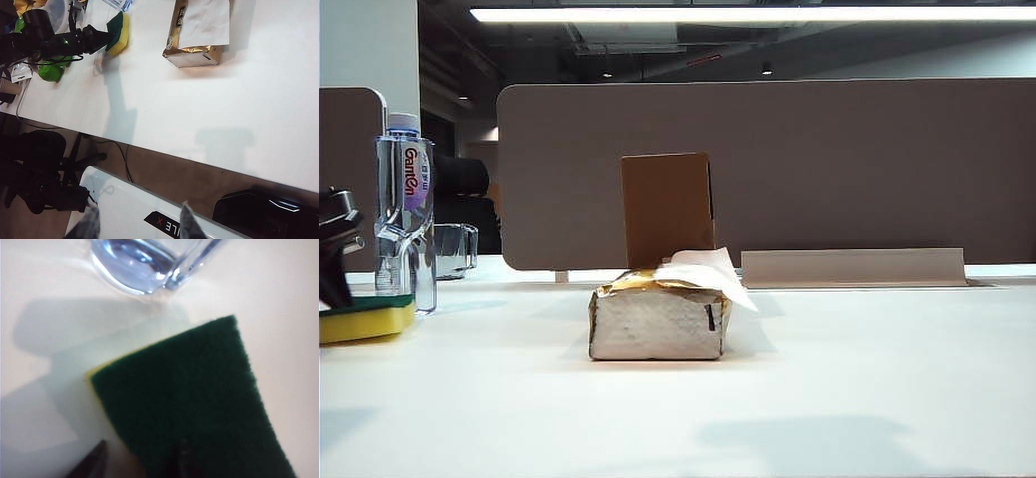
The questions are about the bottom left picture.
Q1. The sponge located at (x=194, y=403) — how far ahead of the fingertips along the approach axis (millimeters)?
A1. 24 millimeters

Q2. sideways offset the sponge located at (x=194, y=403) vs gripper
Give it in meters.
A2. right: 0.024 meters

